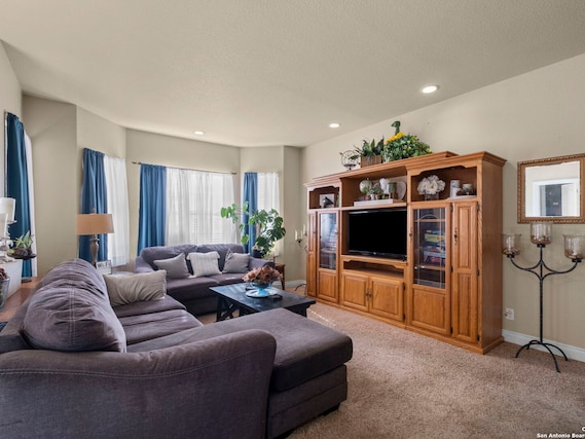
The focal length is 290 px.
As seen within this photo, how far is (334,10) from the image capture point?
1990 mm

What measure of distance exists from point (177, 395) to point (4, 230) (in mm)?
1790

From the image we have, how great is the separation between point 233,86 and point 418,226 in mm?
2538

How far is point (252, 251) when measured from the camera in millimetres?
5228

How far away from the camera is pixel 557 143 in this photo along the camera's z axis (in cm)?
267

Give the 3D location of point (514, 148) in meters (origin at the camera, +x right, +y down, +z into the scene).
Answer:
(2.23, -0.71, 2.93)

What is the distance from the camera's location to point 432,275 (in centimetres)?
320

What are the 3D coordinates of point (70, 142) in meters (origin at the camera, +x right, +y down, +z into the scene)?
(-2.73, -0.95, 3.66)

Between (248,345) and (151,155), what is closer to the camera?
(248,345)

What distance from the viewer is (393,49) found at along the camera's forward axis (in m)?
2.42

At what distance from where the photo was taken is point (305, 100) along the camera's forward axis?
345cm

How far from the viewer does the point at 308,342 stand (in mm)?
1829

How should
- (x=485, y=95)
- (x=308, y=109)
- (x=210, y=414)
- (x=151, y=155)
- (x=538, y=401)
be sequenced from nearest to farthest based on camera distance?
(x=210, y=414) → (x=538, y=401) → (x=485, y=95) → (x=308, y=109) → (x=151, y=155)

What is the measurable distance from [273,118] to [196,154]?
1.90 meters

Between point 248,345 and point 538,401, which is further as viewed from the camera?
point 538,401

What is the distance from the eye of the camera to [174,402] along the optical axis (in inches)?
46.8

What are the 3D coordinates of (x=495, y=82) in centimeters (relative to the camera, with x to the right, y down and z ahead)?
(209, -141, 301)

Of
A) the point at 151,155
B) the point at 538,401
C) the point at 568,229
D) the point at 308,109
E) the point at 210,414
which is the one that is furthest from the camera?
the point at 151,155

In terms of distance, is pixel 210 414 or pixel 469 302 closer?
pixel 210 414

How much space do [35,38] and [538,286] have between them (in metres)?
4.83

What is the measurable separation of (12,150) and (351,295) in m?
3.95

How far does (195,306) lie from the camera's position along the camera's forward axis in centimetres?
386

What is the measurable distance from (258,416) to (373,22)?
256cm
